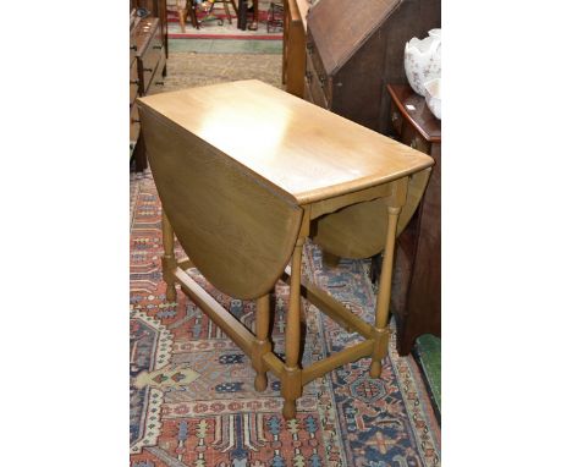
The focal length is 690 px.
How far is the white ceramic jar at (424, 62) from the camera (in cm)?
240.8
